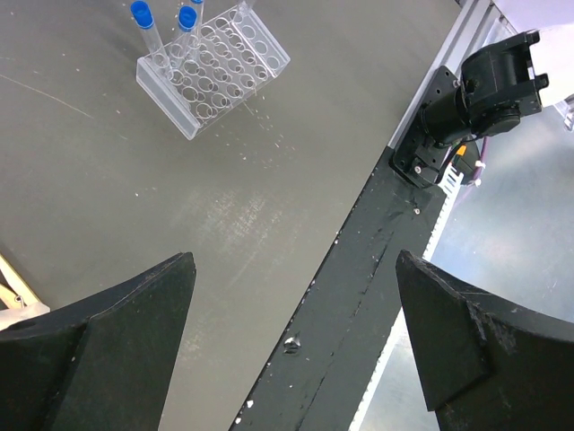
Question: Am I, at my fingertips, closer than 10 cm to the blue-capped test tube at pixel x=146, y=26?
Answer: no

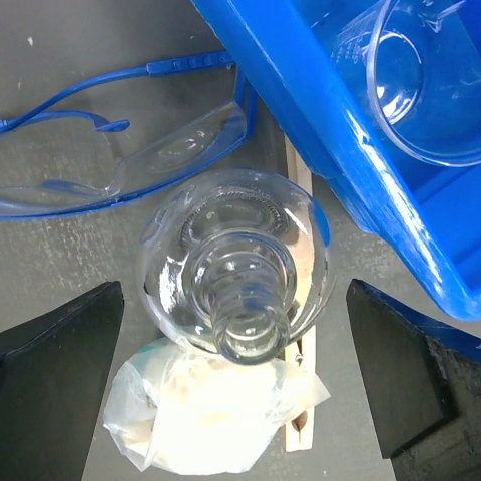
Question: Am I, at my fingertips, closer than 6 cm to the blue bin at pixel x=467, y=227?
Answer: no

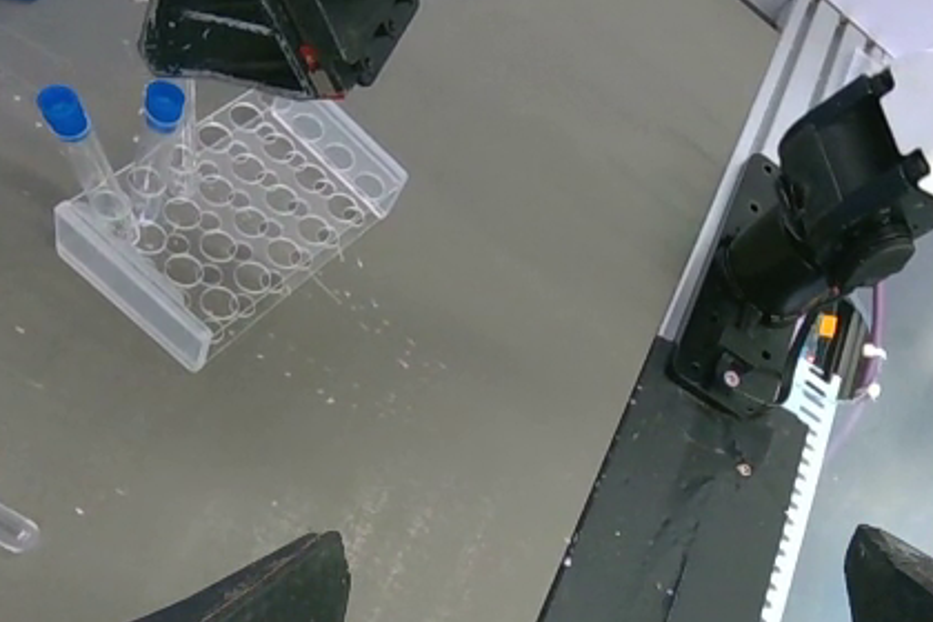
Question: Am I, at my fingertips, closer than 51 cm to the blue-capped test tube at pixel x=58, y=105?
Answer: yes

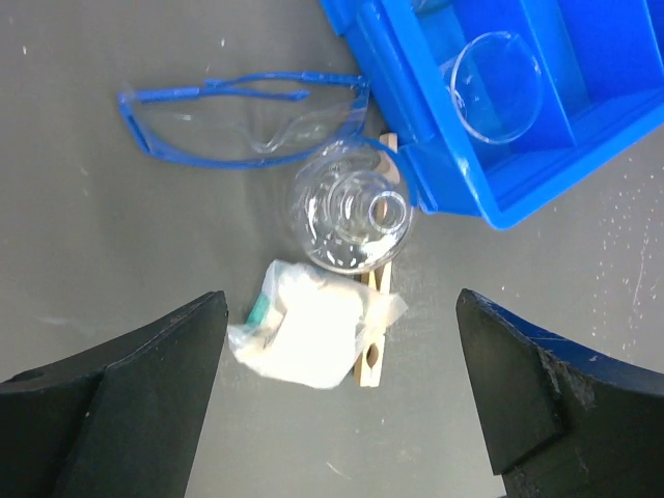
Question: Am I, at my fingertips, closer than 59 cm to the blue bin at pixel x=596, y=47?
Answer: yes

